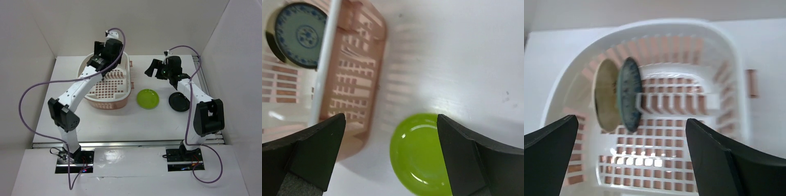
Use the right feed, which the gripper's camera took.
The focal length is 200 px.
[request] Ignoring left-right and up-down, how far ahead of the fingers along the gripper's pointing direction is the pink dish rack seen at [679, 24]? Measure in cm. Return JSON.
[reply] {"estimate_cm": 23.5}
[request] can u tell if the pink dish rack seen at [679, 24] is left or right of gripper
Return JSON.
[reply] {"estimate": "right"}
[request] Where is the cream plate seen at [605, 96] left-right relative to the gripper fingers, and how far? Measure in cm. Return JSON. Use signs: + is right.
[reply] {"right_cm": -5.8}
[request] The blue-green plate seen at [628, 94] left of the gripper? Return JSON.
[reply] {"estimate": true}
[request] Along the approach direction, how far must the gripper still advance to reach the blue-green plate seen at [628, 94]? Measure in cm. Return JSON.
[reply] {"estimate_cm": 18.0}
